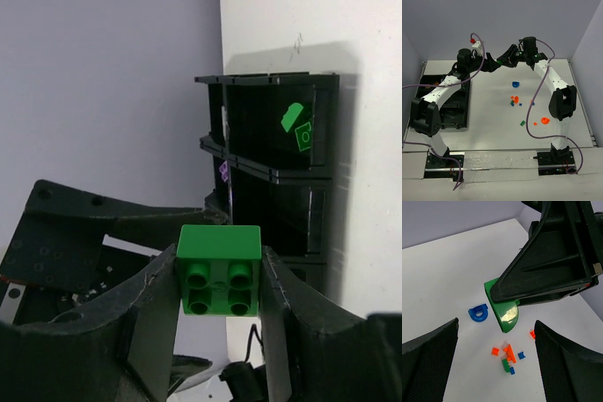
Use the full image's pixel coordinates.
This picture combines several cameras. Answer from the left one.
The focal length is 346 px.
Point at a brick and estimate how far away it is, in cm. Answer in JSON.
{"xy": [219, 280], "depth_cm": 13.4}
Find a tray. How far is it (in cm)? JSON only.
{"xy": [270, 174], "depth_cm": 44.7}
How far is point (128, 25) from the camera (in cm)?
63.3
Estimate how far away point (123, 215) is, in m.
0.198
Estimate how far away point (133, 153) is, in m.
0.710
